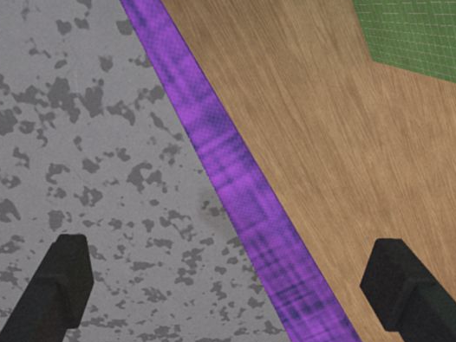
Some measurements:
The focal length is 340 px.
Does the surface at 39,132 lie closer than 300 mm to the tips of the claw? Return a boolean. True
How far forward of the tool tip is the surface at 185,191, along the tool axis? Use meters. 0.076 m.
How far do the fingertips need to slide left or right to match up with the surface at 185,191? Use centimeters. 1.3 cm to the left.
